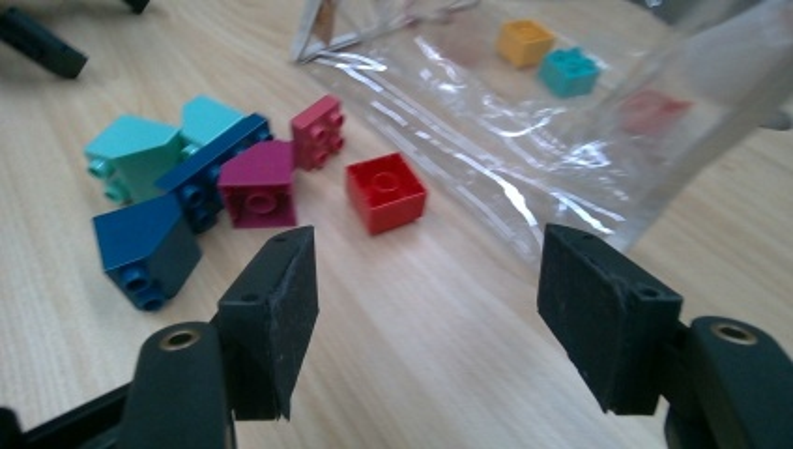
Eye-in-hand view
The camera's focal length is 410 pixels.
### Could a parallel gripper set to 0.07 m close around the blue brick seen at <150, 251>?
yep

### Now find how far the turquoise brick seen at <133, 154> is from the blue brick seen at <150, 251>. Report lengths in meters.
around 0.059 m

